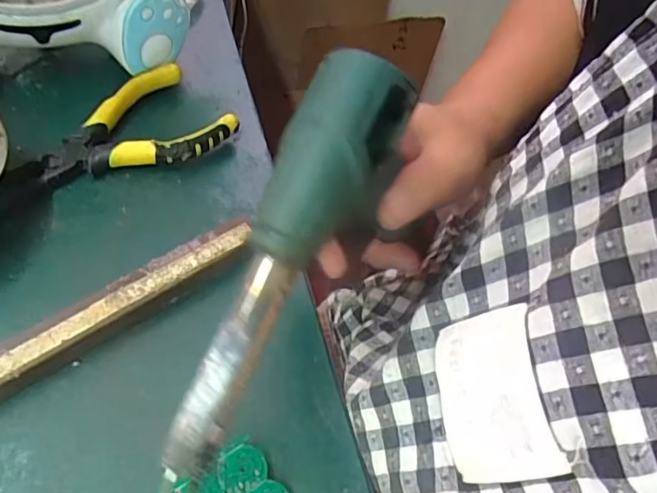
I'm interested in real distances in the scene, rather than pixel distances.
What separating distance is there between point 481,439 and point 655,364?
6.0 cm

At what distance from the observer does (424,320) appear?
22.6cm

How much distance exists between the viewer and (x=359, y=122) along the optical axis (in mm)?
206

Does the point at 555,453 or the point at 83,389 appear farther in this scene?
the point at 83,389

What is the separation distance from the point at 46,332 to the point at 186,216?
107 mm

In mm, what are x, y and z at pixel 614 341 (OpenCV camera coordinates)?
(90, 30, 177)

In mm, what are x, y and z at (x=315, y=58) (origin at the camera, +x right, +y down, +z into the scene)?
(-22, -293, 854)

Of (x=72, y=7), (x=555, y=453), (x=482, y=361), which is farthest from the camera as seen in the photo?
(x=72, y=7)

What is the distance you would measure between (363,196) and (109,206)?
0.578 feet

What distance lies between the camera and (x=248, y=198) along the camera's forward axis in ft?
1.121

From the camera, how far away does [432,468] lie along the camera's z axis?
0.209 meters

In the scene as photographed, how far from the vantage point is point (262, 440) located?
25.5cm

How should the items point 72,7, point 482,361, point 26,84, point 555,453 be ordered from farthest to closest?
point 26,84 → point 72,7 → point 482,361 → point 555,453

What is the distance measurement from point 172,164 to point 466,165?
0.607ft

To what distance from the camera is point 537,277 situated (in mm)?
198

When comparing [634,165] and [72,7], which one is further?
[72,7]

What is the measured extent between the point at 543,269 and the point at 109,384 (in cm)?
20.2

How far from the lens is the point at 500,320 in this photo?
0.655 ft

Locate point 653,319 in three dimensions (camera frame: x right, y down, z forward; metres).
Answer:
(0.100, 0.023, 0.173)

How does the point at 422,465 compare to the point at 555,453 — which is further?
the point at 422,465

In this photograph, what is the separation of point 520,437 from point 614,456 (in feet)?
0.090

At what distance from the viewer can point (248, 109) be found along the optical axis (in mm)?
389

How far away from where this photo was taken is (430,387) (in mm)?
222
